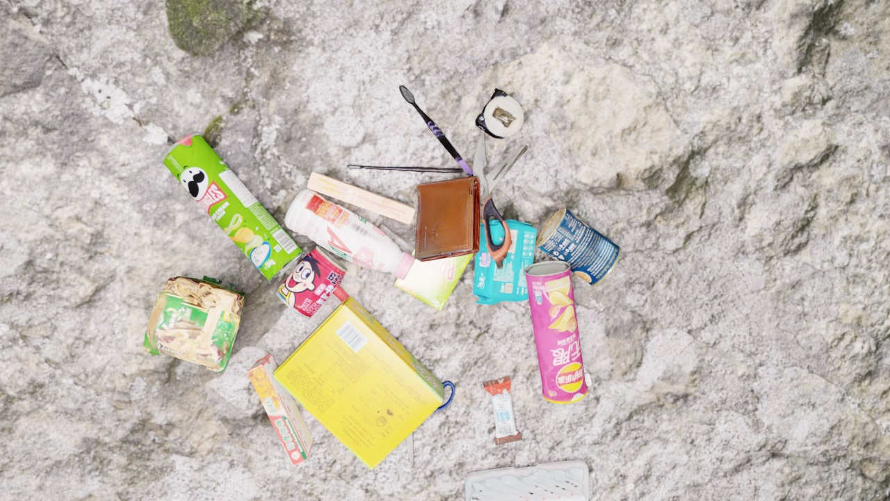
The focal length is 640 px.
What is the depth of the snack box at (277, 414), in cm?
96.0
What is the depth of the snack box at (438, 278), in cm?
99.4
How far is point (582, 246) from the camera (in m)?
0.951
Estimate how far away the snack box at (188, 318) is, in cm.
92.9
